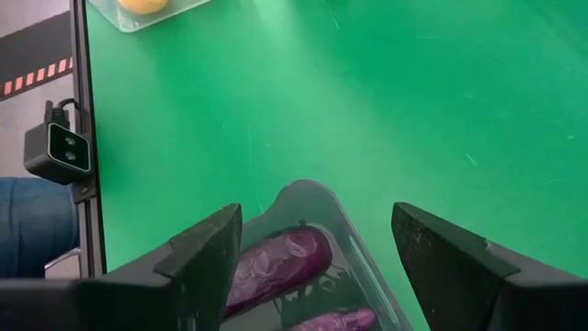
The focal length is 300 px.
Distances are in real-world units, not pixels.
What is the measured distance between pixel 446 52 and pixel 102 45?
44.8 cm

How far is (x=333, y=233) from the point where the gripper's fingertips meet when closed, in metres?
0.124

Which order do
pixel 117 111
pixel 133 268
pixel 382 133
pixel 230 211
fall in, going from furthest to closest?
pixel 117 111, pixel 382 133, pixel 230 211, pixel 133 268

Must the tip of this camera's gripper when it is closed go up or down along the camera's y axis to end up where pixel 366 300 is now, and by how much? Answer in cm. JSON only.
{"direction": "down", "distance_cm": 8.6}

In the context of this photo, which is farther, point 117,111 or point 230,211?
point 117,111

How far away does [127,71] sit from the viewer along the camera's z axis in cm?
39.0

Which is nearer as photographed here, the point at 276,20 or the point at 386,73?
the point at 386,73

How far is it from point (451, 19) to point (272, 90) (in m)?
0.207

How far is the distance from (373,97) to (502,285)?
10.26 inches

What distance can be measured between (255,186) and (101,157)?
194 mm

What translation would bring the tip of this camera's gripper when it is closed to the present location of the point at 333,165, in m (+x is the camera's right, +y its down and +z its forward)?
(0.023, -0.018, 0.170)

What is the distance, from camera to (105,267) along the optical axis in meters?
0.286

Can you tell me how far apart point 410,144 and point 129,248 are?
283 mm

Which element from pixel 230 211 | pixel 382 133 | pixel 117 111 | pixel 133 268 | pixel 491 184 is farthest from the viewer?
pixel 117 111

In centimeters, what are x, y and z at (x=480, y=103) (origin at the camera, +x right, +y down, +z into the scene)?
(17.0, -5.6, 27.5)

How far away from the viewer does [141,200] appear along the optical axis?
1.004 ft

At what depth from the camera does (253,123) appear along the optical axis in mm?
316

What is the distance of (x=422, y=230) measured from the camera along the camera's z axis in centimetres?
8.7

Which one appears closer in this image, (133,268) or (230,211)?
(133,268)

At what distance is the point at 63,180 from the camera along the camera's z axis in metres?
0.307

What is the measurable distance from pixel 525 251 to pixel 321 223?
0.503 feet

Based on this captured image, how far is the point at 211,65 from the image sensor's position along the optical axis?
362 mm

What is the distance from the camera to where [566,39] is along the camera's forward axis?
0.929ft

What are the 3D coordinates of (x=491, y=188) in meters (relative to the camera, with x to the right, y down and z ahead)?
(0.159, 0.020, 0.244)

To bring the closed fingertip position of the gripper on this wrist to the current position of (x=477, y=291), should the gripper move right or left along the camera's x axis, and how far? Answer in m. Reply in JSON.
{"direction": "right", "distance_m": 0.030}

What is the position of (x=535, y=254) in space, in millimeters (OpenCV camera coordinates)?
(176, 66, 219)

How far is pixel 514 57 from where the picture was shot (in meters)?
0.287
